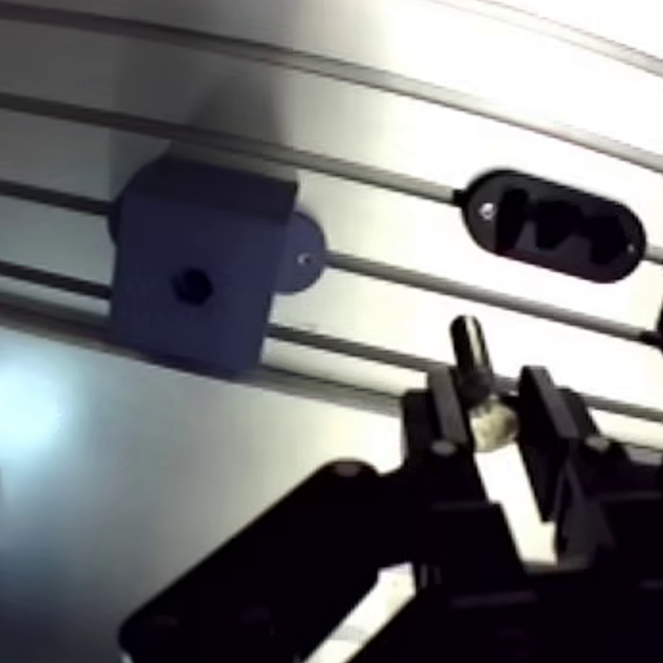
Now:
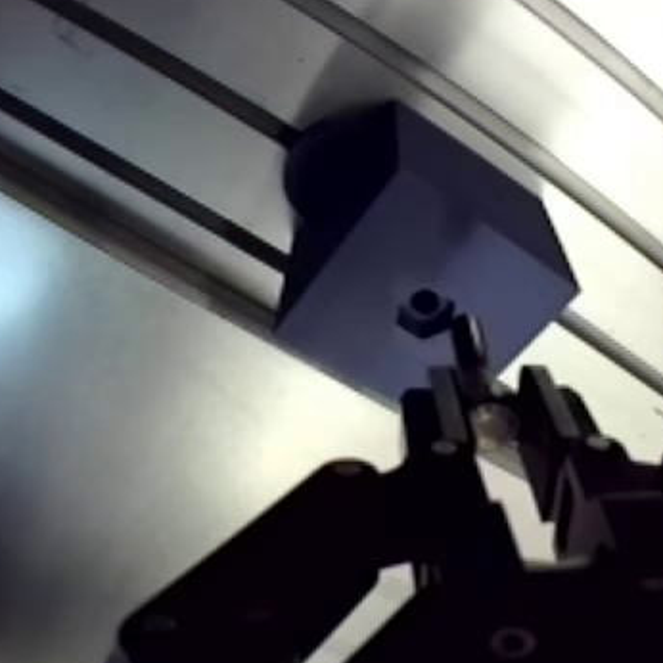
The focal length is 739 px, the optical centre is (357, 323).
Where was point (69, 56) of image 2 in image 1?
out of view
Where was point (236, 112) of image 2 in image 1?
[77, 206]
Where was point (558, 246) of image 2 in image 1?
[293, 207]
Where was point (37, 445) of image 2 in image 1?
[44, 507]
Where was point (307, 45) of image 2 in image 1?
[97, 143]
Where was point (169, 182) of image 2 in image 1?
[54, 271]
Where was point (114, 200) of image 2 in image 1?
[26, 297]
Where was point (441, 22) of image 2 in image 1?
[171, 90]
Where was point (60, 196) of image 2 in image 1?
out of view
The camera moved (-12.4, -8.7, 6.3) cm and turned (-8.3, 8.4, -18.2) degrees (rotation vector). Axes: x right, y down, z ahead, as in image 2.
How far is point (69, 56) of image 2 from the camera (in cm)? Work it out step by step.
In image 1: out of view, so can't triangulate
Estimated depth ≈ 26.2 cm
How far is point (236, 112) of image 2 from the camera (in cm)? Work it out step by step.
In image 1: (77, 206)
Lens distortion: too large to triangulate
Estimated depth ≈ 28.0 cm
